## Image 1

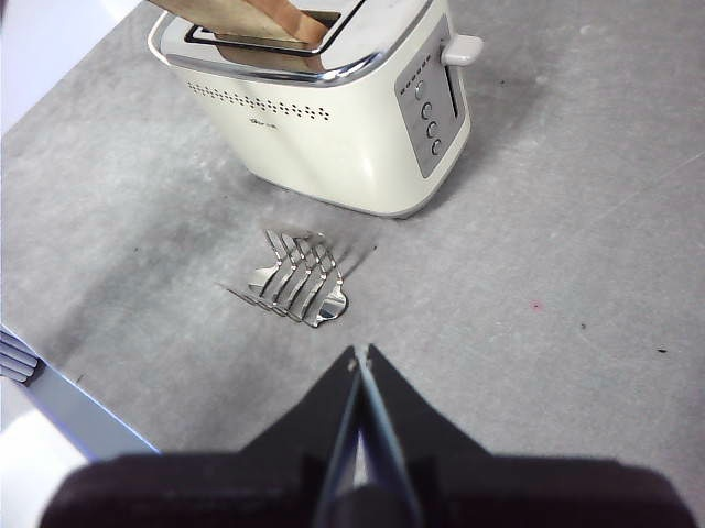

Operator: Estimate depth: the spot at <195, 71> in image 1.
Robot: 42.9 centimetres
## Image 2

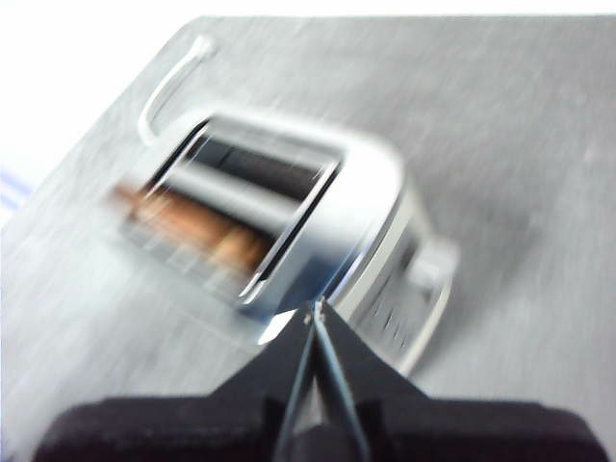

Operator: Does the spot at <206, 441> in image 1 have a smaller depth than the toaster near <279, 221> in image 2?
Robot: no
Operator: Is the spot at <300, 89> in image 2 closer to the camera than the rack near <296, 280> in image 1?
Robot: no
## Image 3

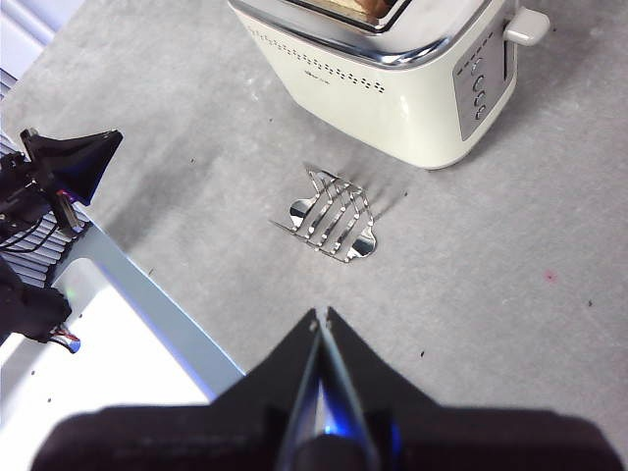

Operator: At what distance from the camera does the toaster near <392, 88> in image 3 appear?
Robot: 34.3 centimetres
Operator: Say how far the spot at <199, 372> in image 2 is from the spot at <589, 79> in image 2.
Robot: 50.6 centimetres
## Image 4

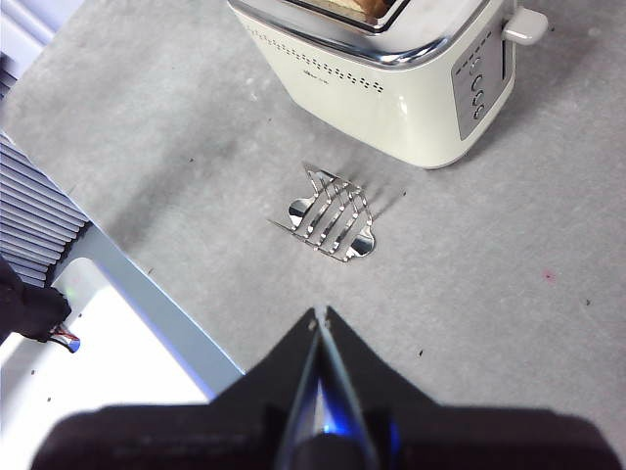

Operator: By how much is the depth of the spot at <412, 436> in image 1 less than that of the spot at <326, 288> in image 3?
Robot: 38.2 centimetres
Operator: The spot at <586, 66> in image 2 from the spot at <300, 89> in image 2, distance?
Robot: 36.2 centimetres
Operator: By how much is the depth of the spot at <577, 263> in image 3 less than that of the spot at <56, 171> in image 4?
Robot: 30.2 centimetres
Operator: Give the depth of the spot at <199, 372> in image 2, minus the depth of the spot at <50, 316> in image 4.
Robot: -10.6 centimetres
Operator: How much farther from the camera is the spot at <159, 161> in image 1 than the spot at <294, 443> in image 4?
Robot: 58.8 centimetres
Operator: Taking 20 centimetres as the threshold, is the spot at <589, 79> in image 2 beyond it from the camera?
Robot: yes
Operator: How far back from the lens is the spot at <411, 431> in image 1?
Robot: 8.6 centimetres
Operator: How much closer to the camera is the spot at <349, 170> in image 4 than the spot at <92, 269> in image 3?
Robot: 9.5 centimetres
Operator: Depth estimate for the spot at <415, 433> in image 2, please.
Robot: 5.3 centimetres
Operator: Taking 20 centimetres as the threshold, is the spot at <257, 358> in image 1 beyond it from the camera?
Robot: yes
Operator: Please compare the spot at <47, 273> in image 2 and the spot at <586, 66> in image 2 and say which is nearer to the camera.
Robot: the spot at <586, 66> in image 2
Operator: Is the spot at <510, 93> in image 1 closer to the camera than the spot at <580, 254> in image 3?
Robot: no
